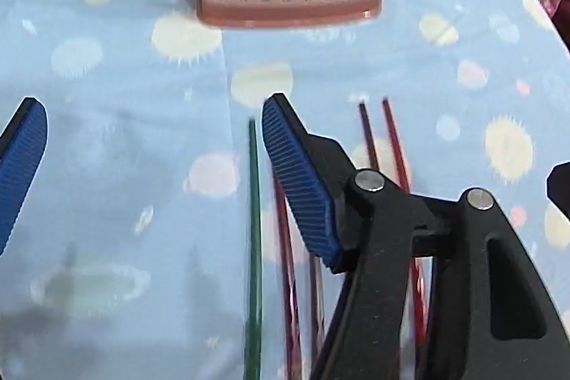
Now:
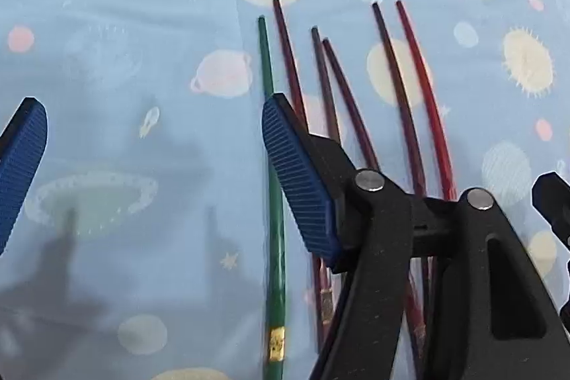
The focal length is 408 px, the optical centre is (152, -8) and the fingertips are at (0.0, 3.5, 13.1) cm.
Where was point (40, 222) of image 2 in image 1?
[38, 302]
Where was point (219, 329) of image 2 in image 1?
out of view
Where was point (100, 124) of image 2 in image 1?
[97, 220]
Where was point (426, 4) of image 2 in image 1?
[412, 100]
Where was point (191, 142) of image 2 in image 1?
[182, 239]
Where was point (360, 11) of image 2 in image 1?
[347, 111]
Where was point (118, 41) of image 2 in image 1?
[117, 140]
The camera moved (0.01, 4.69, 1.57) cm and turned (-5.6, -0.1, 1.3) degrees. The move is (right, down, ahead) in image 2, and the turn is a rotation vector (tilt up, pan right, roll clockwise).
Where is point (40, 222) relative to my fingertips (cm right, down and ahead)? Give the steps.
Match in image 1: (38, 302)
Lens distortion: too large to triangulate
Depth ≈ 19.5 cm
Right of the camera ≈ -6.3 cm
Down from the camera ≈ 12.8 cm
From the fingertips = (right, down, depth) − fingertips = (-6.3, 12.8, 19.5) − (0.0, 3.5, 13.1) = (-6.3, 9.3, 6.4) cm
Between the fingers? no
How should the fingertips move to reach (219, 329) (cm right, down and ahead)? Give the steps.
Match in image 1: out of view, so can't triangulate
Depth ≈ 14.8 cm
Right of the camera ≈ 3.3 cm
Down from the camera ≈ 16.6 cm
From the fingertips = (right, down, depth) − fingertips = (3.3, 16.6, 14.8) − (0.0, 3.5, 13.1) = (3.3, 13.1, 1.7) cm
Between the fingers? no
